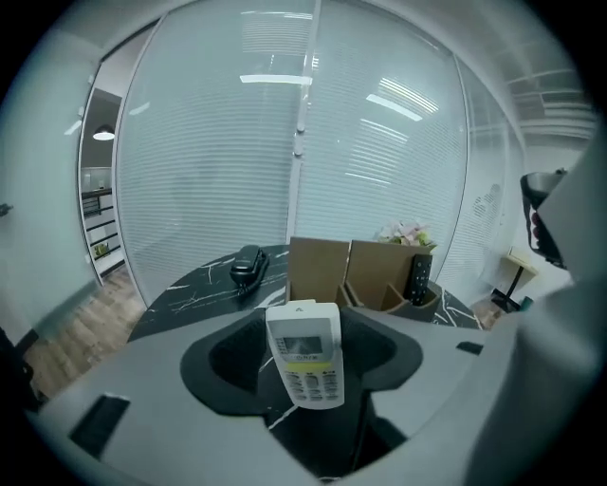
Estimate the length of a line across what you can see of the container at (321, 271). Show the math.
True size ≈ 7.8 cm
Opposite edges: (289, 270), (344, 274)
Size in the image = sqrt((344 - 289)^2 + (274 - 270)^2) = 55 px
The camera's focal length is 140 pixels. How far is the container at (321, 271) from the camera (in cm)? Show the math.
Distance from the camera = focal length * true size / size in the image = 140 * 7.8 / 55 = 19.9 cm
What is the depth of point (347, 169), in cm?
57.1
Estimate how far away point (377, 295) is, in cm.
21.1
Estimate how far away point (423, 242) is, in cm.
31.5
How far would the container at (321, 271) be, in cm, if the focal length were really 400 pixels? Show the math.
Distance from the camera = focal length * true size / size in the image = 400 * 7.8 / 55 = 56.7 cm
